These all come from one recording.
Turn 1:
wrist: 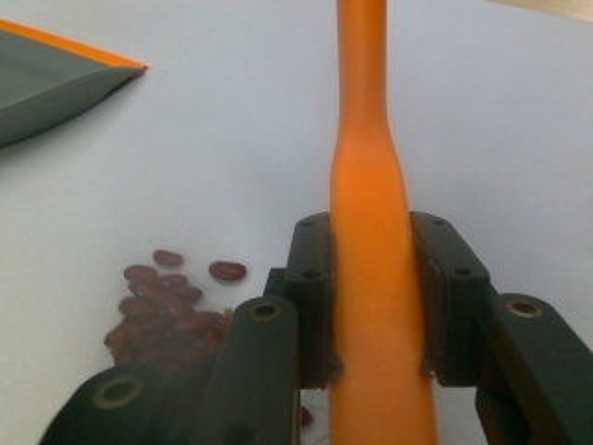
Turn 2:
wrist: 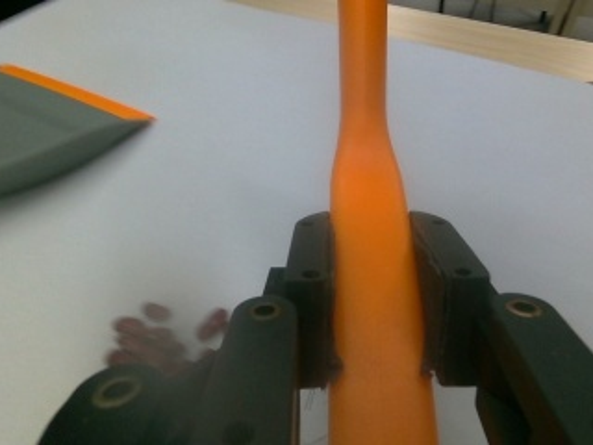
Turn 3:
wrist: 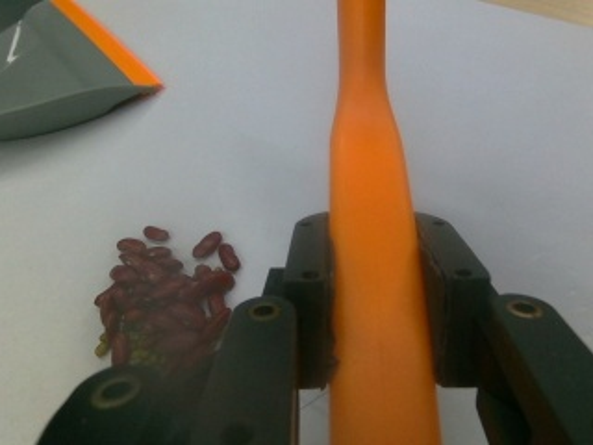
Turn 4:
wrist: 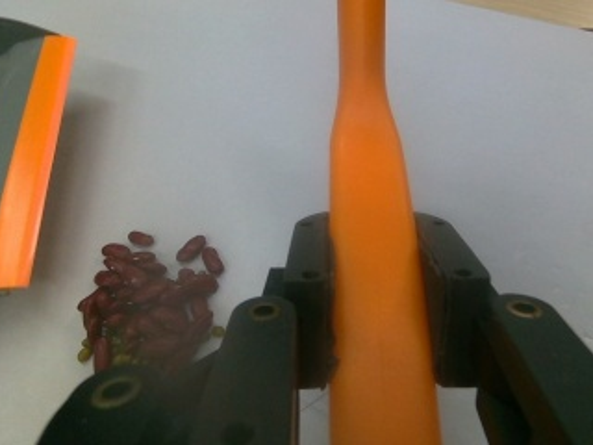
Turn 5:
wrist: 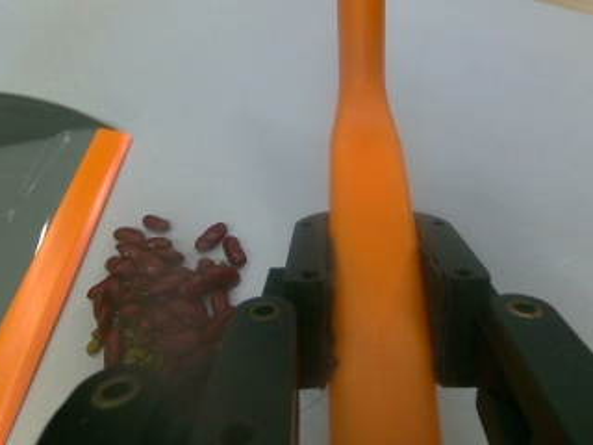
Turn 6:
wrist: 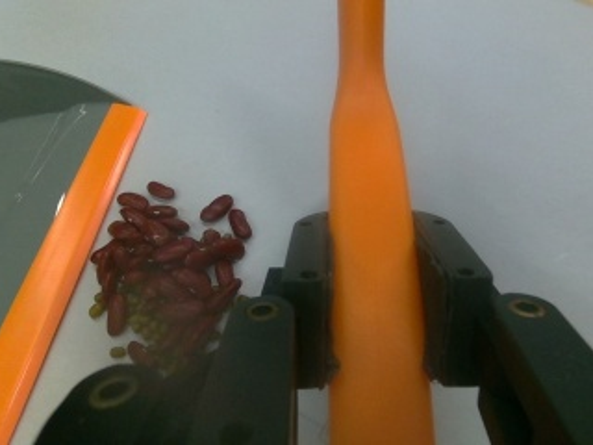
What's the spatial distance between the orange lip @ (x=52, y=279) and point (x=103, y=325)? 3.1 cm
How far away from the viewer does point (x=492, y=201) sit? 18.3 cm
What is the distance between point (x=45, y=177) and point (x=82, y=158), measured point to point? 1.8 cm
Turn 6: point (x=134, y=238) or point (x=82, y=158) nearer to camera Point (x=134, y=238)
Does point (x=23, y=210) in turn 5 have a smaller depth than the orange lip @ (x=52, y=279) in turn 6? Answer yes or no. No
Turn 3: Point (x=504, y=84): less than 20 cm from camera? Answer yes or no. No
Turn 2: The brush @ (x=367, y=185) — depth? 8.5 cm
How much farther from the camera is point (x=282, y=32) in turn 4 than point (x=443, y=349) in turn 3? 23.5 cm
